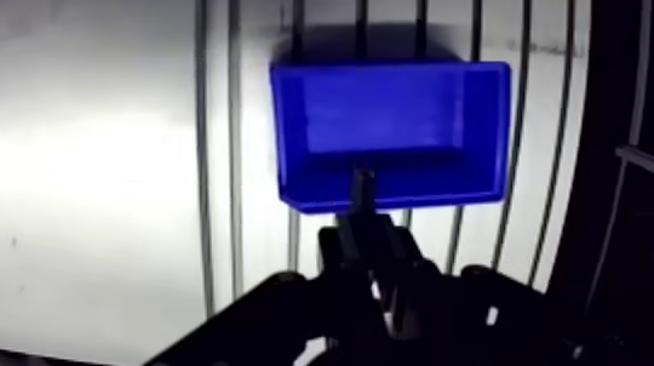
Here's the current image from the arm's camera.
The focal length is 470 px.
How far away from the viewer does the spot at pixel [245, 270] sit? No need to be exact.

Relative to the camera, the spot at pixel [245, 270] sits at a depth of 41 centimetres.

From the camera, how far is the spot at pixel [483, 234]? No need to be exact.

The estimated depth of the spot at pixel [483, 234] from the camera is 42 centimetres.

Estimate how far from the lens the blue bin @ [391, 135] is. No need to be exact.

Looking through the camera, the blue bin @ [391, 135] is about 38 centimetres away.

Distance of the slim dark bolt @ [362, 186] from camera < 10 centimetres?

nope

Of the spot at pixel [208, 35] and the spot at pixel [227, 241], is the latter farther from the camera?

yep

Can you tell how far the spot at pixel [518, 240] is from the camera? No need to be exact.

In this image, the depth of the spot at pixel [518, 240] is roughly 43 centimetres.

Depth reading at the spot at pixel [21, 89]? No need to be exact.

The photo places the spot at pixel [21, 89] at a depth of 32 centimetres.

